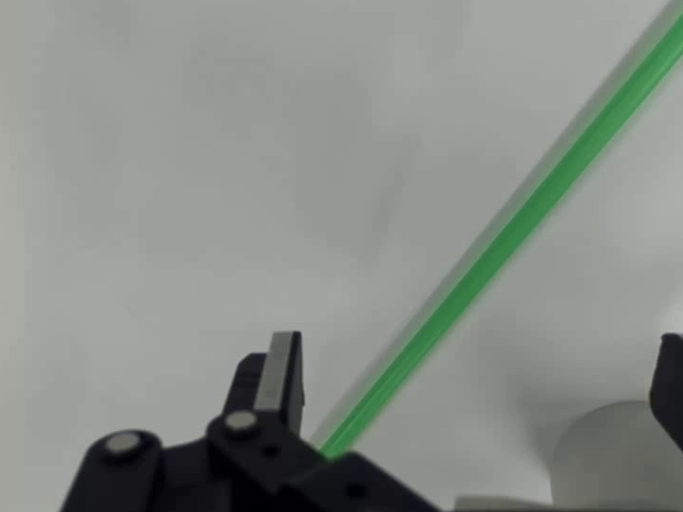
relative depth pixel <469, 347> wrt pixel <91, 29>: 0.04 metres
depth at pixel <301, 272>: 0.24 metres
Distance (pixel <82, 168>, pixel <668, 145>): 0.20 metres
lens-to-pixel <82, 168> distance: 0.23 metres
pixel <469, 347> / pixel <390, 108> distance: 0.10 metres
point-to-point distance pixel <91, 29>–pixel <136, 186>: 0.05 metres
